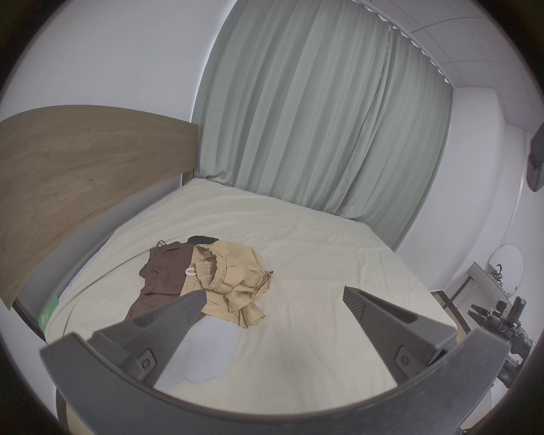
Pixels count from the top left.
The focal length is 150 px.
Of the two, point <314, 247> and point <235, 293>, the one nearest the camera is point <235, 293>.
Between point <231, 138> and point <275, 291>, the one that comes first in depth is point <275, 291>.
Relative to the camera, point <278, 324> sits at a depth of 380 mm.
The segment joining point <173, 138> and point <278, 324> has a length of 1110 mm.
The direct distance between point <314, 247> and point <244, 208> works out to 525 mm.
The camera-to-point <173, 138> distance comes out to 754 mm.
